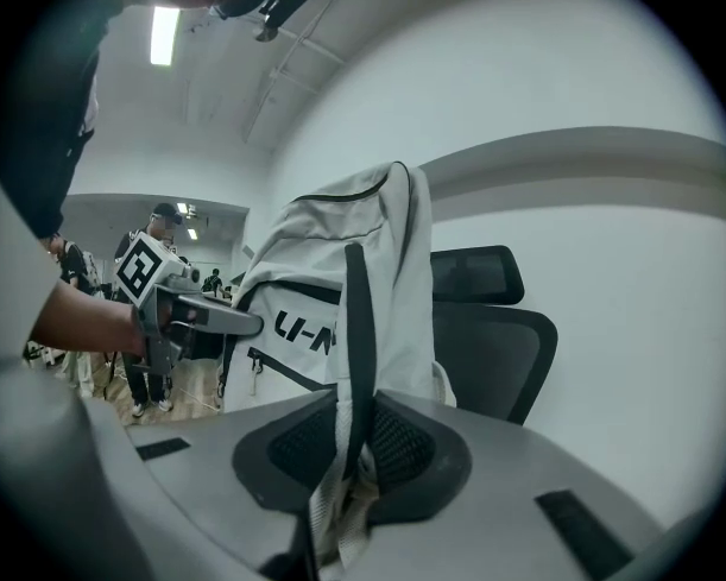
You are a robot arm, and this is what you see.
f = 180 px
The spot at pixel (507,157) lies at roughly 36.5cm from the camera.
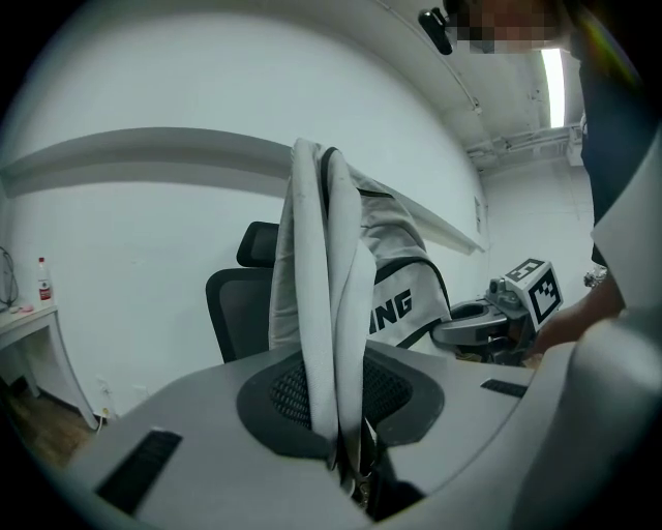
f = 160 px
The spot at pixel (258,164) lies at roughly 53.6cm from the camera.
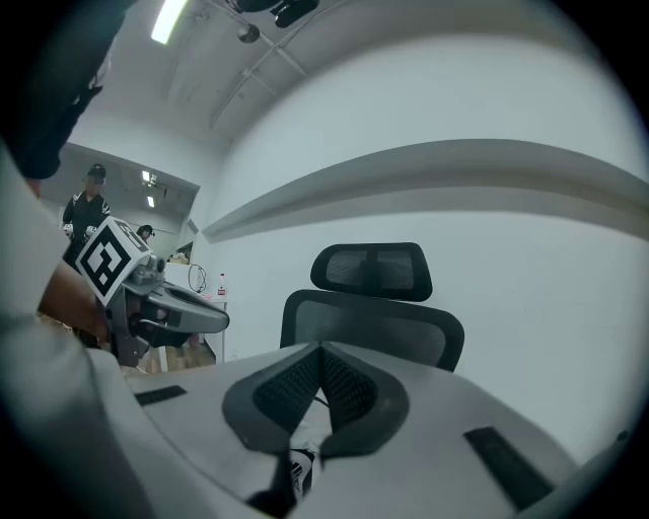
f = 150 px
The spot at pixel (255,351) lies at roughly 80.5cm from the camera.
